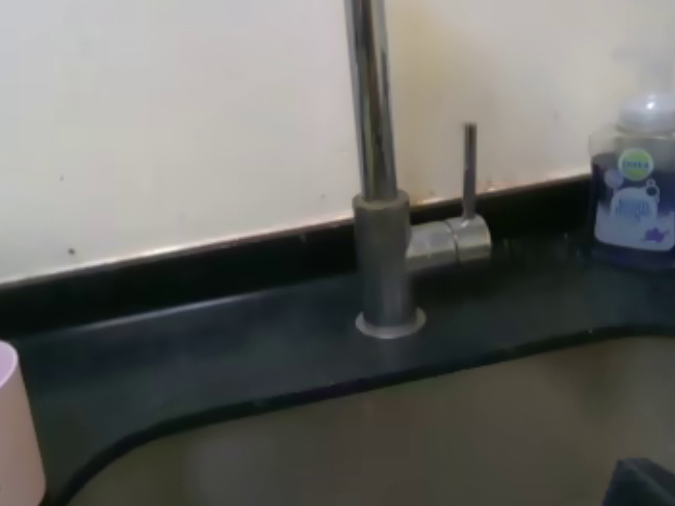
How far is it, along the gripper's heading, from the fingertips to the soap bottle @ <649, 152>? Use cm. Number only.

36.8

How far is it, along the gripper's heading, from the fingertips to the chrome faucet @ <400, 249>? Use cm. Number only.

30.1

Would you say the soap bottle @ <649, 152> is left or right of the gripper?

right

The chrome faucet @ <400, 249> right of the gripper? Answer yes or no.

yes

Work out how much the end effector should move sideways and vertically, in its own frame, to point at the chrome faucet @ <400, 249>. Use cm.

6.3 right and 11.7 down

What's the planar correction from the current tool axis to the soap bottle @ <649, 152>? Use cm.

24.6 right and 7.2 down

